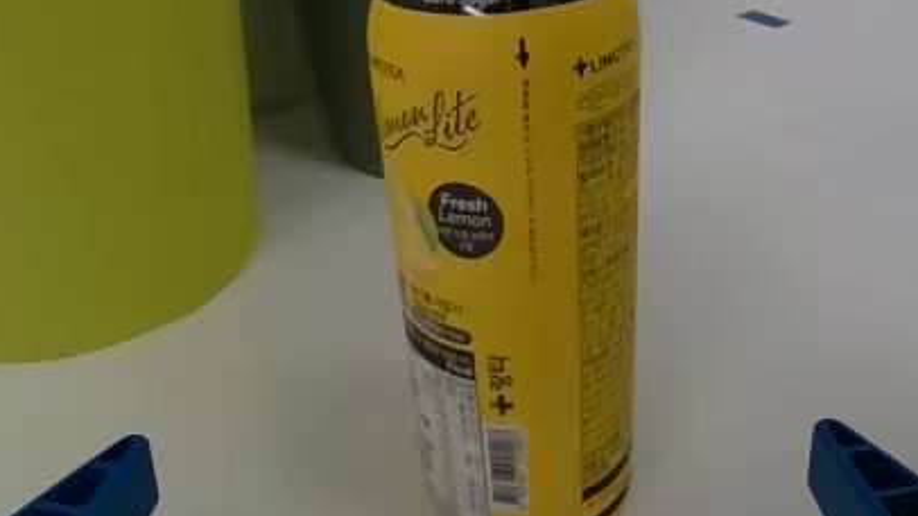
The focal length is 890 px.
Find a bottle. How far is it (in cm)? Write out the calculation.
Location: (512, 200)
Edges: (383, 159), (638, 159)
Size in pixels = 638 − 383 = 255 px
True size ≈ 6.0 cm
Distance = focal length × true size ÷ size in pixels = 890 × 6.0 ÷ 255 = 20.9 cm
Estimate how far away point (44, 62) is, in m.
0.29
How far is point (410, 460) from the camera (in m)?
0.29
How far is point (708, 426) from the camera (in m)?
0.29
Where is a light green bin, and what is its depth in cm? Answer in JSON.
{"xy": [87, 14], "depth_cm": 29.3}
